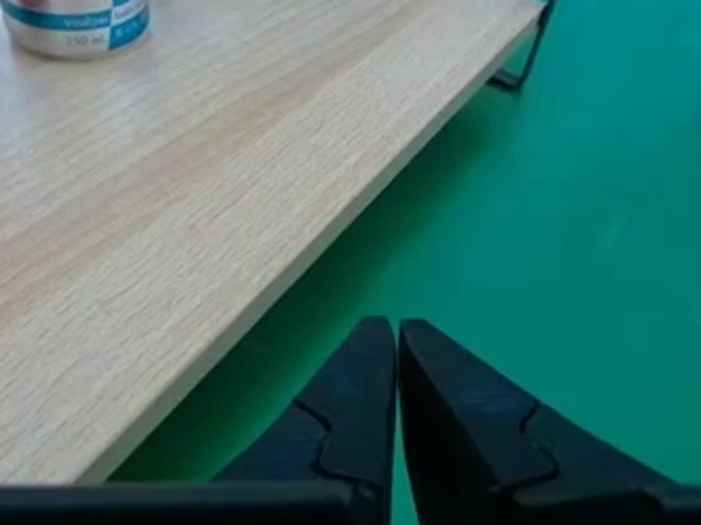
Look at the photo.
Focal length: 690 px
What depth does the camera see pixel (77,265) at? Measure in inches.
It's about 7.2 in away.
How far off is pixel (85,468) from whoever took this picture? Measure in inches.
It's about 5.8 in away.
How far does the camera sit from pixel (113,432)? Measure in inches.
I'd estimate 6.0 in.
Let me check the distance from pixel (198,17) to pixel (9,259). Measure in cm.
About 14.7 cm, straight-line.
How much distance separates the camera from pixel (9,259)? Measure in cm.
Estimated at 18.1 cm.
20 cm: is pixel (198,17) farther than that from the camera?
Yes
